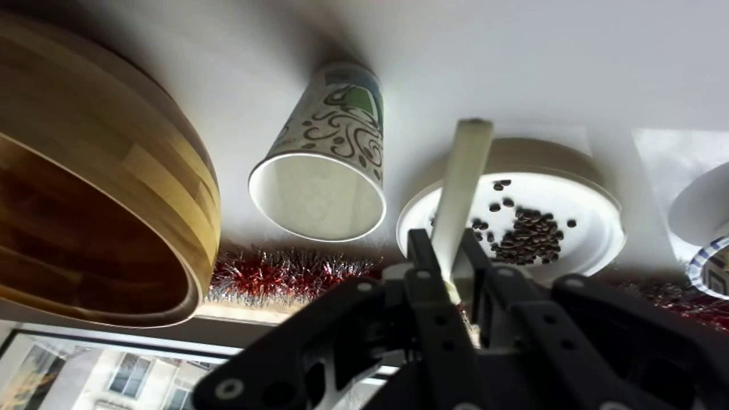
### Find the true width of the cup at pixel (322, 209). Tell me briefly.
That'd be about 7.1 cm.

### Identify the one closer to the camera: the white plate at pixel (573, 200) or the cup at pixel (322, 209). Tell me briefly.
The cup is nearer.

### In the real world, how long is the cup at pixel (322, 209)? Tell me briefly.
About 11.6 cm, I think.

